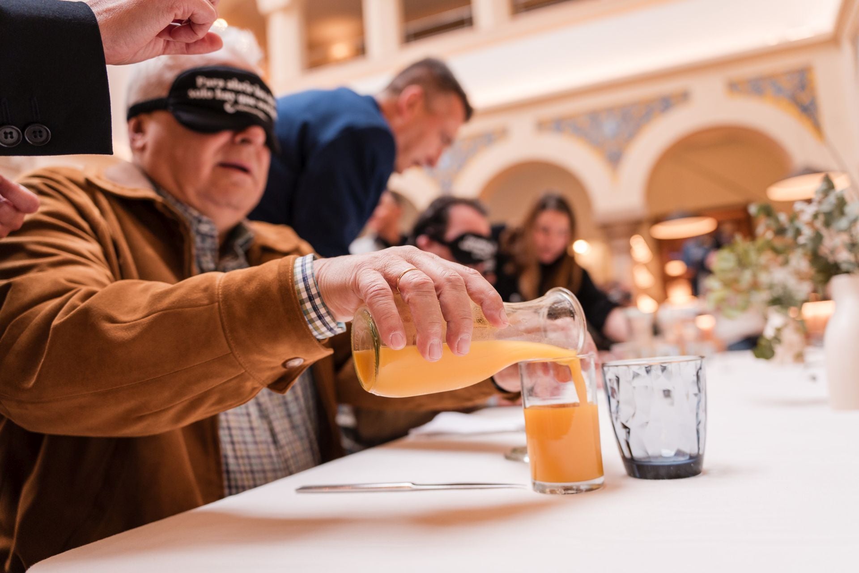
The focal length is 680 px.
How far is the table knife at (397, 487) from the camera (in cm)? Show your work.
Edge pixels: (296, 488), (524, 484)
True span across the view ≈ 27.6 cm
Span in pixels = √((524 − 296)² + (488 − 484)²) = 228 px
Distance from the camera = focal length × true span / span in pixels = 680 × 27.6 / 228 = 82.3 cm
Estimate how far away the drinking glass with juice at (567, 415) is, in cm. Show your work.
Edge pixels: (558, 360), (569, 493)
True span across the view ≈ 14.8 cm
Span in pixels = √((569 − 558)² + (493 − 360)²) = 133 px
Distance from the camera = focal length × true span / span in pixels = 680 × 14.8 / 133 = 75.7 cm
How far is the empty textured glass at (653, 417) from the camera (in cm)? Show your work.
Edge pixels: (653, 357), (653, 479)
True span across the view ≈ 13.6 cm
Span in pixels = 479 − 357 = 122 px
Distance from the camera = focal length × true span / span in pixels = 680 × 13.6 / 122 = 75.8 cm
